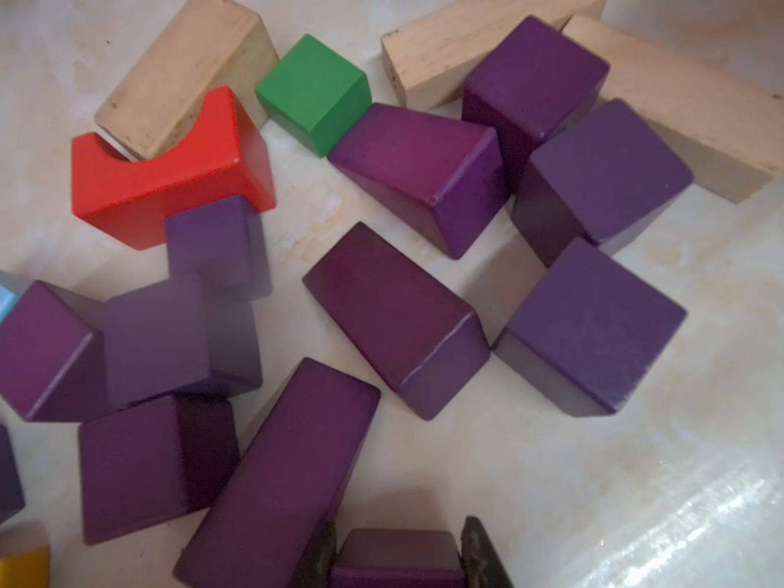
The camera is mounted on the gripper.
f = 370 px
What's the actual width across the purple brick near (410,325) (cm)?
2.8cm

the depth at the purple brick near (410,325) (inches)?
4.0in

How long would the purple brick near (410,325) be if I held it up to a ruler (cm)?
6.0cm

